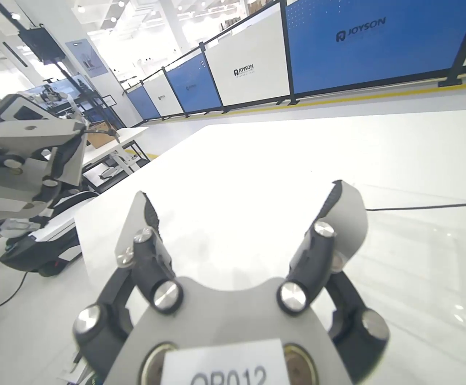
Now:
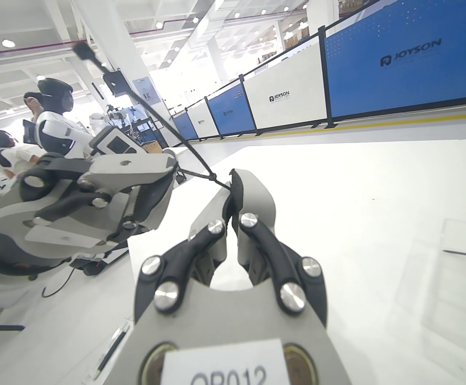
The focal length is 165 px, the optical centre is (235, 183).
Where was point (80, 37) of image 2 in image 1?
out of view
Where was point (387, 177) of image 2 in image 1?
[327, 150]
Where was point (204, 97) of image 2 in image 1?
[162, 67]
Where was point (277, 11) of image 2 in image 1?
out of view
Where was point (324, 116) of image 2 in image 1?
[288, 93]
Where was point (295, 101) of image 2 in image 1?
[259, 76]
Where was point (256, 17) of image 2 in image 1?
out of view
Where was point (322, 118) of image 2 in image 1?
[285, 95]
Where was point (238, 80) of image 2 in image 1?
[198, 49]
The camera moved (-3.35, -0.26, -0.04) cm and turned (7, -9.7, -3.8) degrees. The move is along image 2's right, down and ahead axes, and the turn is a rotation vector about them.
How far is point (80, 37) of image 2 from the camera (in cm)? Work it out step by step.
In image 1: out of view, so can't triangulate
Estimated depth ≈ 448.1 cm
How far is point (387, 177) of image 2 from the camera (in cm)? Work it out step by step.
In image 1: (327, 150)
Lens distortion: small
Without the rotation = (327, 150) rotated by (-7, 9.7, 3.8) degrees = (368, 176)
Shift in x = 368 - 387 = -19 px
Pixels from centre = 368 - 235 = 133 px
Depth = (focal length * move right - pixels from centre * move ahead) / shift = (165 * (-3.35) - 133 * (-0.04)) / (-19) = (-552.75 - (-5.32)) / (-19) = -547.43 / (-19) = 28.8 cm
